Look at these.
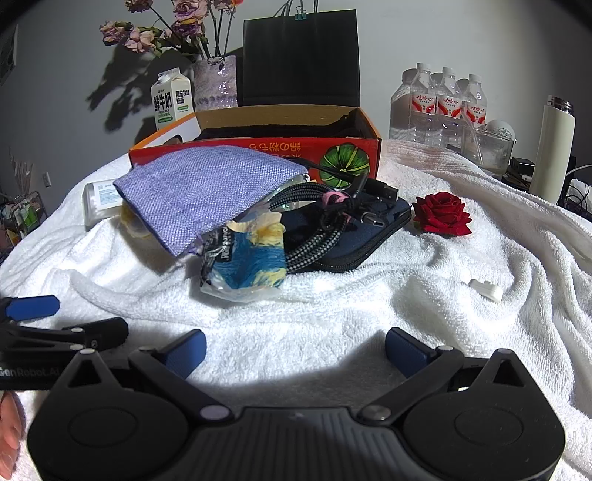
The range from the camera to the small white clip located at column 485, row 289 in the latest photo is fifteen centimetres.
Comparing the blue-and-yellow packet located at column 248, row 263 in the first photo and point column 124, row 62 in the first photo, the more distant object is point column 124, row 62 in the first photo.
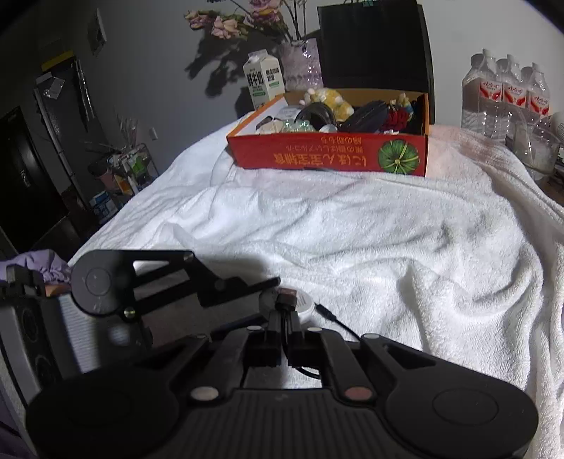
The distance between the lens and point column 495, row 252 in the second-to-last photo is twenty-one centimetres.
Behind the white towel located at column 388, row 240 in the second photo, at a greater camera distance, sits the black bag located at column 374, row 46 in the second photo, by seventeen centimetres.
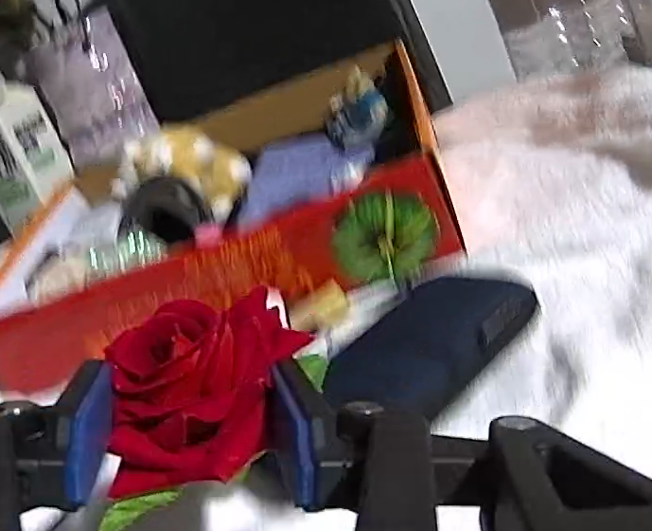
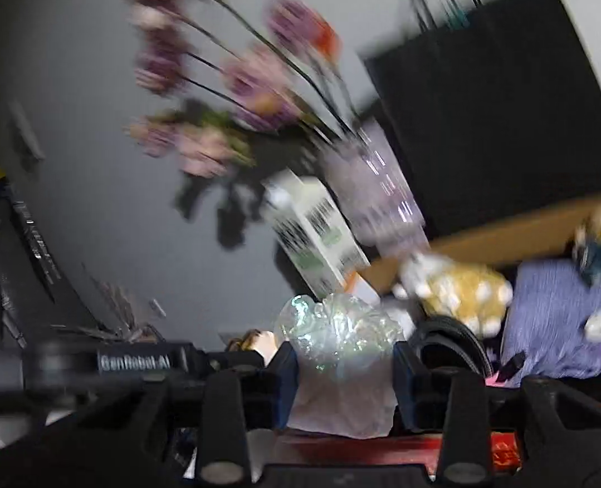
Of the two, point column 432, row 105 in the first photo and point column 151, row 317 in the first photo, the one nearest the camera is point column 151, row 317 in the first photo.
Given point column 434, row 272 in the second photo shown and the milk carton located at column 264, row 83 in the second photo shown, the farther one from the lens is the milk carton located at column 264, row 83 in the second photo shown.
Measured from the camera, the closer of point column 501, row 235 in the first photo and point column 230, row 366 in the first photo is point column 230, row 366 in the first photo.
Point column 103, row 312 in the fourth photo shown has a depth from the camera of two hundred nineteen centimetres.
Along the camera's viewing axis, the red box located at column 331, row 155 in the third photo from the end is thirty-five centimetres out.
